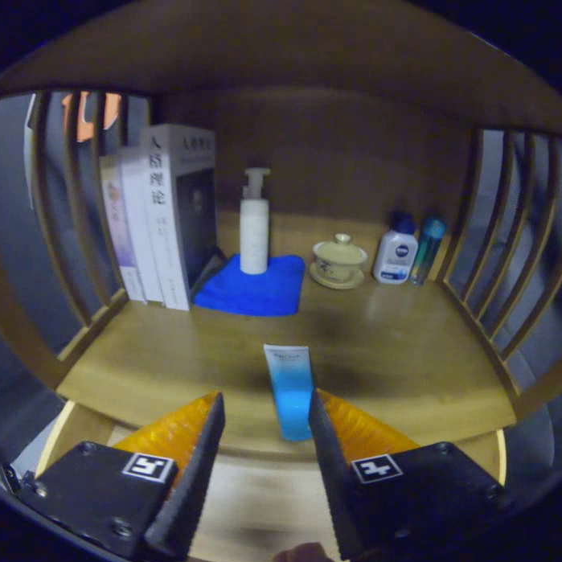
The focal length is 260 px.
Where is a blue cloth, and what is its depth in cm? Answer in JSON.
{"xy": [243, 294], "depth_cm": 33.5}
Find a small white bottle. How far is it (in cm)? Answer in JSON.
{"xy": [396, 250], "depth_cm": 36.7}
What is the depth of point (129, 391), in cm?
21.0
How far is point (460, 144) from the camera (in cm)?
26.5
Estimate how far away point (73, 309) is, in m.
0.236
